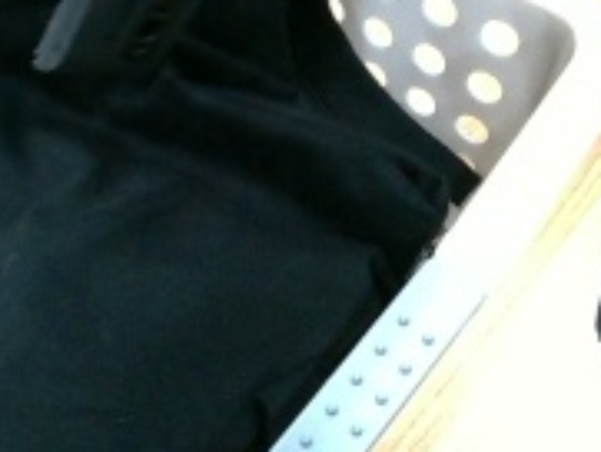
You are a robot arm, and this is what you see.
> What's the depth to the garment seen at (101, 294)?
About 6.2 inches.
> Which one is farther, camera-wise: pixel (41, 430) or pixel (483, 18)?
Pixel (483, 18).
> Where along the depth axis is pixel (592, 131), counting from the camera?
About 5.2 inches.
